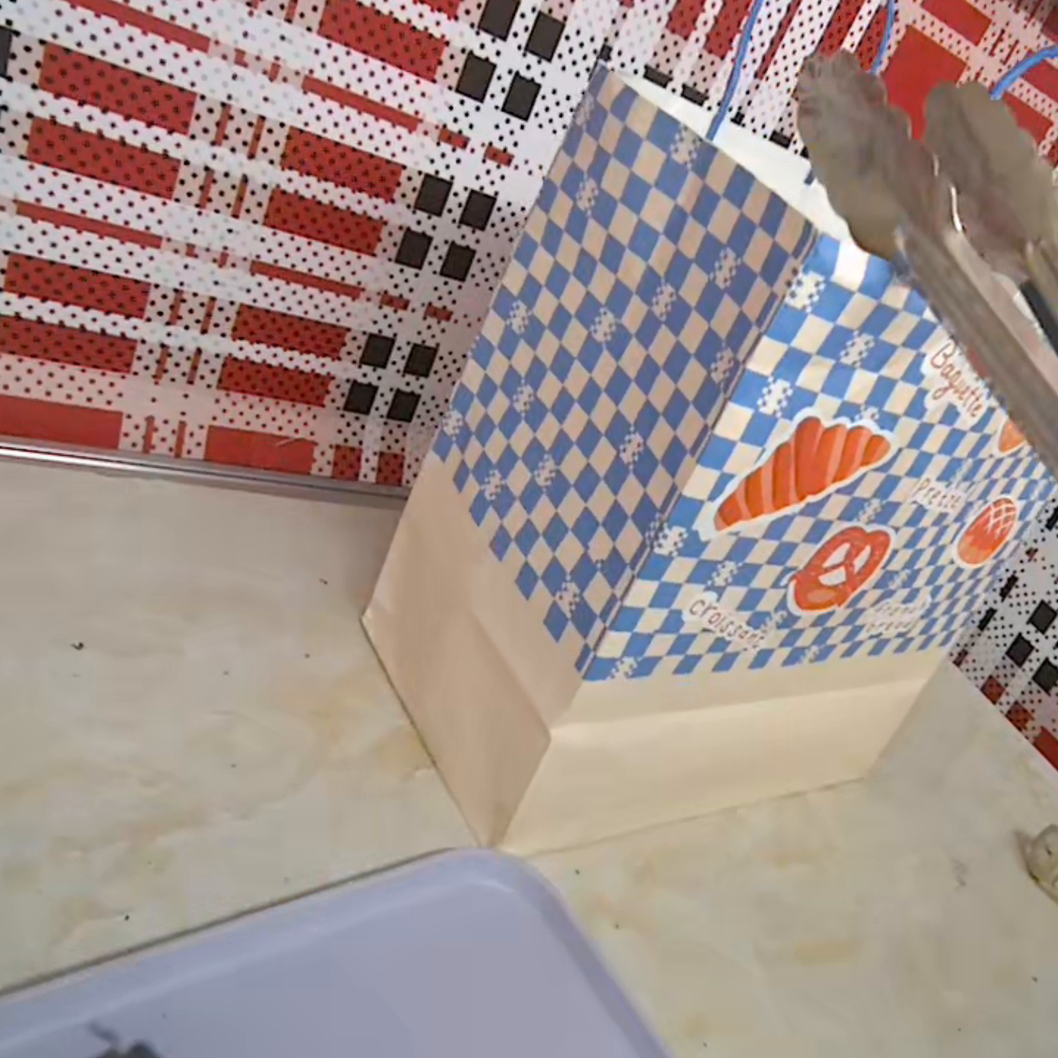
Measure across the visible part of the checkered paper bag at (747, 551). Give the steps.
Actual span ≈ 29.1 cm
Endpoints: (451, 405), (948, 650)
Span in pixels = √((948 − 451)² + (650 − 405)²) = 554 px
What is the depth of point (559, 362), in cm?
40.1
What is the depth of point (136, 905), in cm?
33.6
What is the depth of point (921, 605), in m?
0.499
